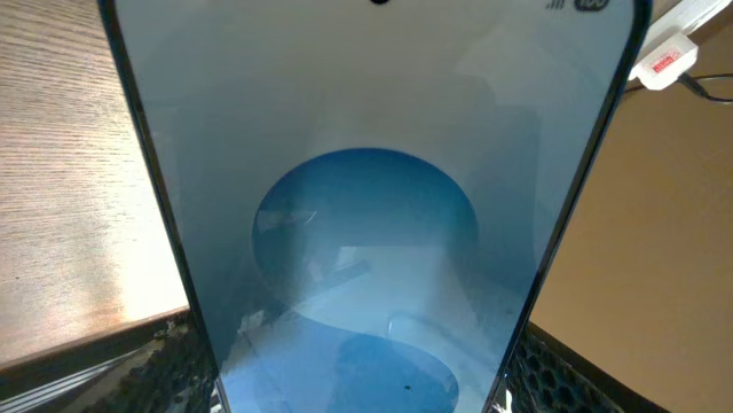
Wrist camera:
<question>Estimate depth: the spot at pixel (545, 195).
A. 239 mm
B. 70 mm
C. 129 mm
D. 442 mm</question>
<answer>B</answer>
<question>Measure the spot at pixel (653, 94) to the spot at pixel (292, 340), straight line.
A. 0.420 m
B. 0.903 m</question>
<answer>B</answer>
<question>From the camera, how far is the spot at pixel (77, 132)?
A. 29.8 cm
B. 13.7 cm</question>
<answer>B</answer>
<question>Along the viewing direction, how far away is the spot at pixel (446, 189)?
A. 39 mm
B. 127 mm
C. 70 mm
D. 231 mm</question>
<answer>C</answer>
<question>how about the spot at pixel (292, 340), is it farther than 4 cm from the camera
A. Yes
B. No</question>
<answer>A</answer>
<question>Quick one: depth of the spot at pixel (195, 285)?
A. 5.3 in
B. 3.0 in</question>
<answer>B</answer>
